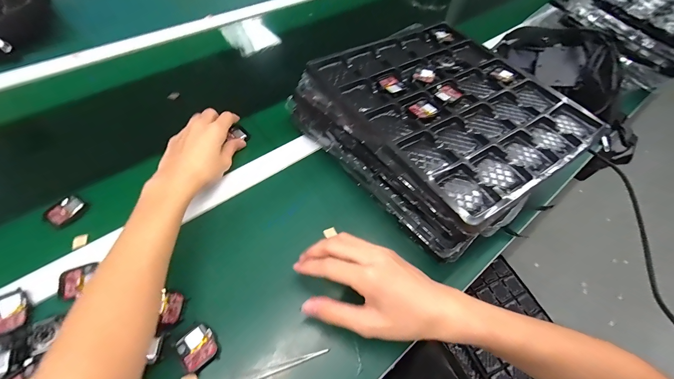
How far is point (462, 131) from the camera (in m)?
0.427
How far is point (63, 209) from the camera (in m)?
0.392
